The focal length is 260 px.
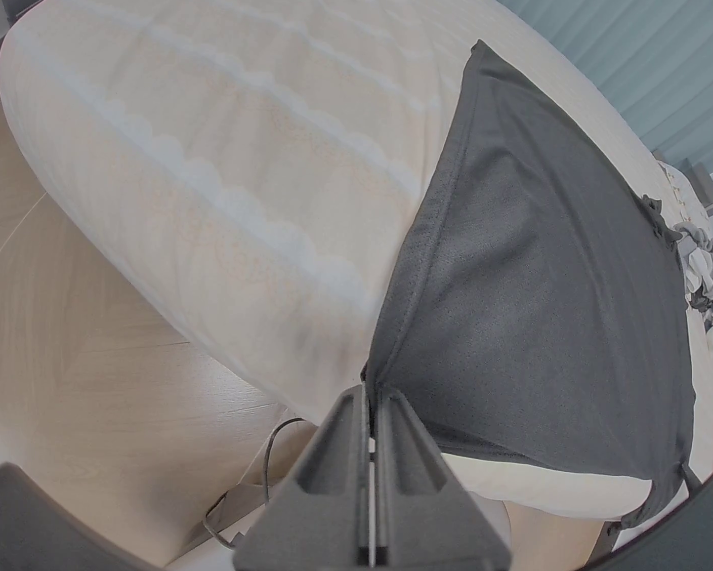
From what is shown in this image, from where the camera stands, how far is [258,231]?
0.115m

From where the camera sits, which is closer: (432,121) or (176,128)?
(176,128)

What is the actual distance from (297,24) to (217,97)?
0.413 feet

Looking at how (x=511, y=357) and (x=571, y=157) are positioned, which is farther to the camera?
(x=571, y=157)

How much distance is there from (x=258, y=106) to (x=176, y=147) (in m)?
0.054

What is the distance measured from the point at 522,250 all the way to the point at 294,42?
0.764 feet

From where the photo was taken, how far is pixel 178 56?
0.391 ft

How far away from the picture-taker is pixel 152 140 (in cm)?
10.6

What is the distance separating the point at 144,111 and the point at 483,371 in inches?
9.46

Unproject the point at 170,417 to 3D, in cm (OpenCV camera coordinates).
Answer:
(-35.6, 26.0, 42.2)

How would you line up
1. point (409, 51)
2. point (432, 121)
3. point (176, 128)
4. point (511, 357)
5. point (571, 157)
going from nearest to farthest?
point (176, 128) < point (511, 357) < point (432, 121) < point (409, 51) < point (571, 157)

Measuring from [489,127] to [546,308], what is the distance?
0.505 ft

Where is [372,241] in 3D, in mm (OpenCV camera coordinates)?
(8, -22, 130)

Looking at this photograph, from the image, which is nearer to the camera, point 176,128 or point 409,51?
point 176,128

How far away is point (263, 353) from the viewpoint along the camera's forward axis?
11.4cm

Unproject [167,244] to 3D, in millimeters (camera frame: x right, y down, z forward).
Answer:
(-87, -17, 105)

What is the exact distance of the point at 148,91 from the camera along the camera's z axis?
10.8 centimetres

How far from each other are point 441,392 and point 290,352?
7.5cm

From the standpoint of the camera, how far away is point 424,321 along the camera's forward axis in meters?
0.128

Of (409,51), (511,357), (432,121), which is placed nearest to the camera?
(511,357)

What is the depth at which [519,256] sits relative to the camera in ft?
0.507

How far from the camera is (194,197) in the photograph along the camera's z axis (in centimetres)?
10.9

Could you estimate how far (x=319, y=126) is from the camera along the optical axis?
139mm
